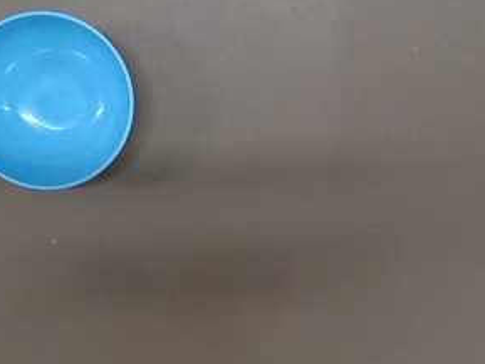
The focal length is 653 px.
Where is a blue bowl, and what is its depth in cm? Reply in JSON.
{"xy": [44, 101], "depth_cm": 52.9}
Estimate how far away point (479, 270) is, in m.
0.567
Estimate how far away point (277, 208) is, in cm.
55.8
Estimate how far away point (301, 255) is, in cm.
56.5
